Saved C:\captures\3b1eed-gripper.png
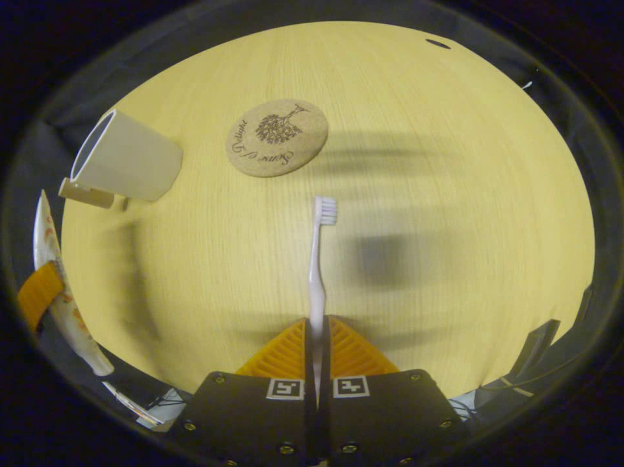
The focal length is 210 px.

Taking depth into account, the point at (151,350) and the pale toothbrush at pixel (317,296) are 9.3 in apart.
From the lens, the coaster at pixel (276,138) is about 6.7 in away.
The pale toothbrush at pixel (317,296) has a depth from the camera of 5.8 in.
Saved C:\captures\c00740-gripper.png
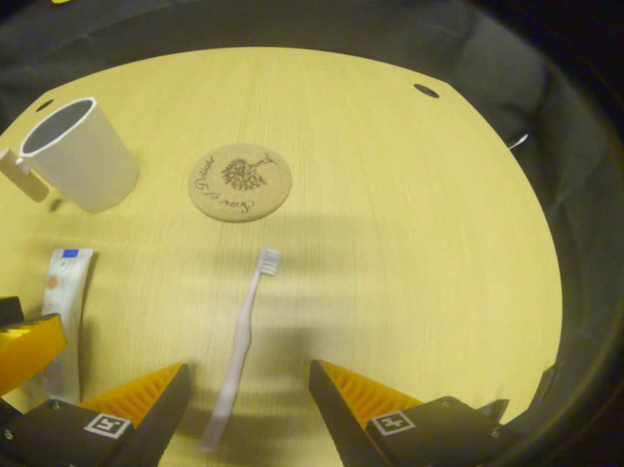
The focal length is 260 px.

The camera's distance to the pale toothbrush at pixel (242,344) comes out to 6.2 in.
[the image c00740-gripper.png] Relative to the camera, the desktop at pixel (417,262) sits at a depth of 8.4 in.
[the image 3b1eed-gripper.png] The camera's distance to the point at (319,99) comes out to 6.8 in.
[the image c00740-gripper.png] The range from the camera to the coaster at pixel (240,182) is 8.9 in.
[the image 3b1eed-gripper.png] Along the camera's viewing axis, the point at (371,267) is 5.7 in out.
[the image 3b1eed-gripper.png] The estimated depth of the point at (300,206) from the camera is 6.3 in.
